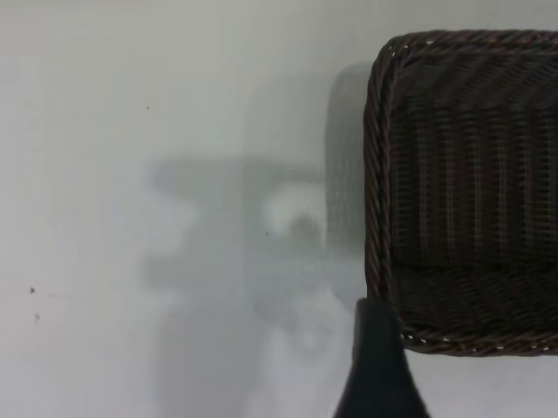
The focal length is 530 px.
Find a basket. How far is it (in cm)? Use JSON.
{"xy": [462, 109], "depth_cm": 42.1}
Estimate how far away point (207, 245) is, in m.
0.417
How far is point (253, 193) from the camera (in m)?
0.421
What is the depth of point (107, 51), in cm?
41.3
